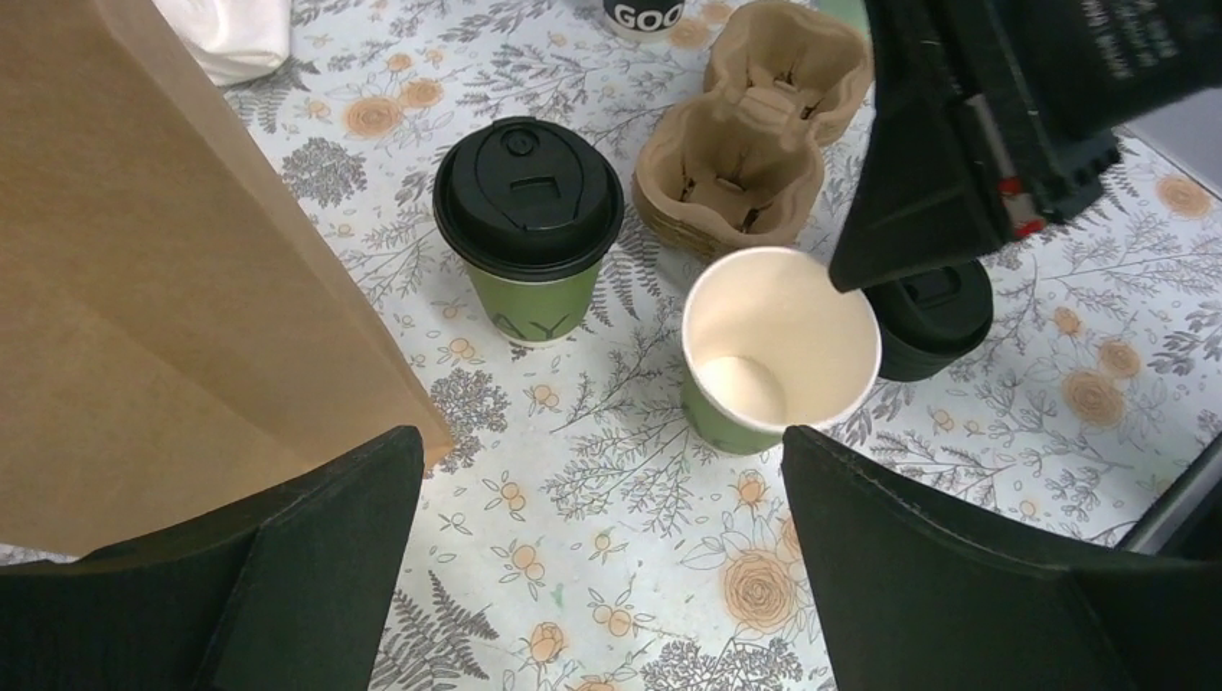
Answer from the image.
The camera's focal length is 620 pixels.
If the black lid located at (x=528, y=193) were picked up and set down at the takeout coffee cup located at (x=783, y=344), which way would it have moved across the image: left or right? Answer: Right.
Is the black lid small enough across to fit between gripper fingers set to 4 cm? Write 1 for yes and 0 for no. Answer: 0
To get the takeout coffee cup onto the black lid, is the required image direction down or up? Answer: Up.
